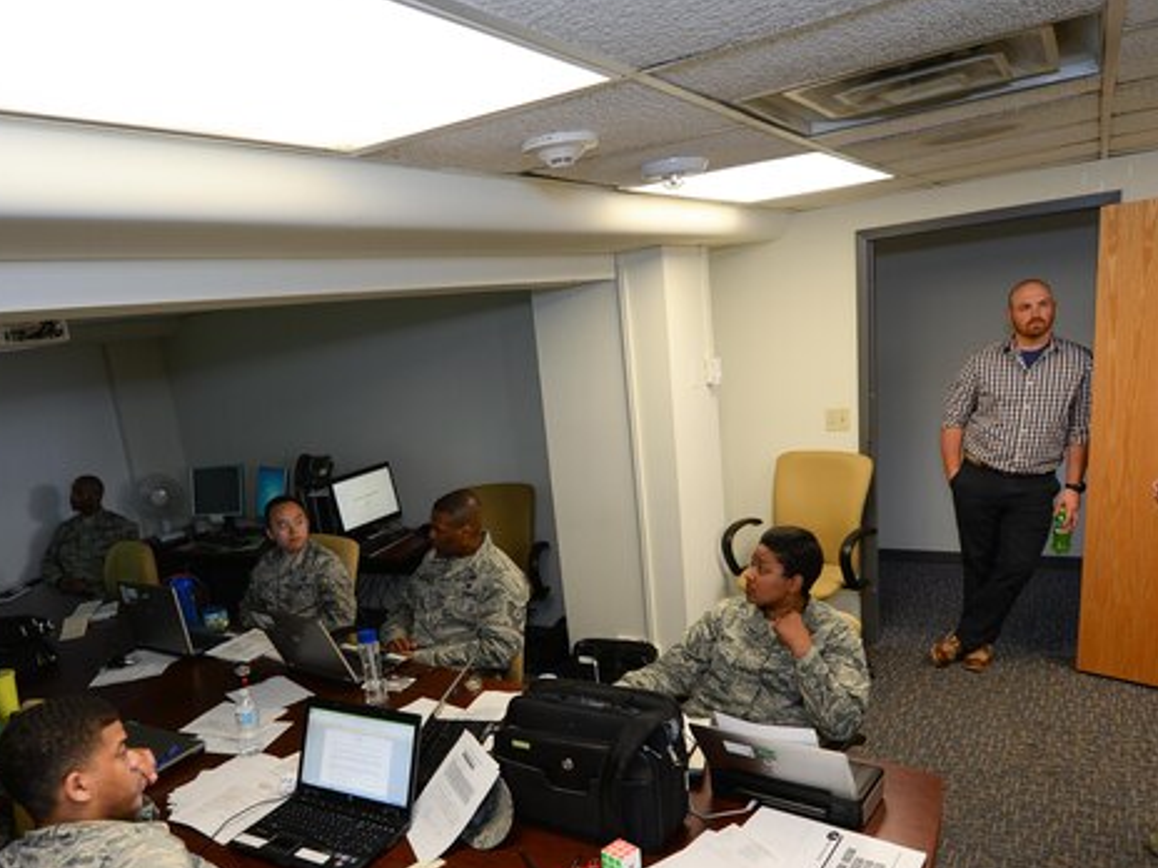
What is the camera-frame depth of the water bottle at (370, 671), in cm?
270.3
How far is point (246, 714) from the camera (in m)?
2.60
